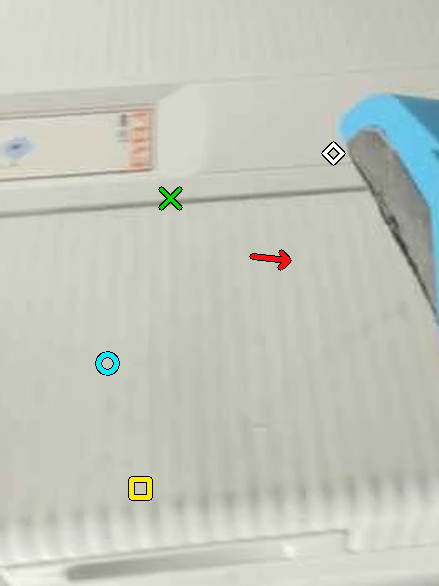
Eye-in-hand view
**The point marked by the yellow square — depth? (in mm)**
175 millimeters.

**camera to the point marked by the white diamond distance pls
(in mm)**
227 millimeters.

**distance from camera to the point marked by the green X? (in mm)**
220 millimeters.

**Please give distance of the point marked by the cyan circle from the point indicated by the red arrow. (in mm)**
57 millimeters.

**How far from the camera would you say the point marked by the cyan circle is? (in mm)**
191 millimeters.

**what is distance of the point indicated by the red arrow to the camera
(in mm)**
205 millimeters.

